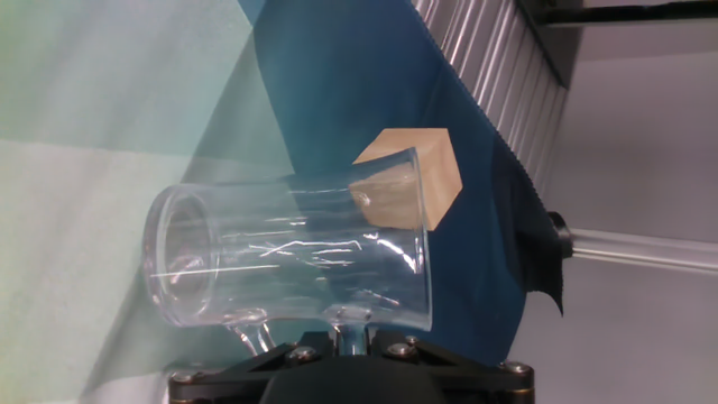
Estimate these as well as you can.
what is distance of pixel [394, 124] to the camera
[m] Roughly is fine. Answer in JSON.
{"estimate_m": 0.45}
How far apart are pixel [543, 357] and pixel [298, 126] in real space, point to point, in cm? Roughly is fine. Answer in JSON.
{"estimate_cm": 68}
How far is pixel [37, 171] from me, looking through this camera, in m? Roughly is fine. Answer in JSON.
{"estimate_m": 0.23}
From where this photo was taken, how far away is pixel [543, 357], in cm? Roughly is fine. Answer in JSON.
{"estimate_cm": 85}
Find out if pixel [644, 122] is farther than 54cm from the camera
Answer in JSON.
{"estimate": true}
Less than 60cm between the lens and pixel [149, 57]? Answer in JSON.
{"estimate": true}
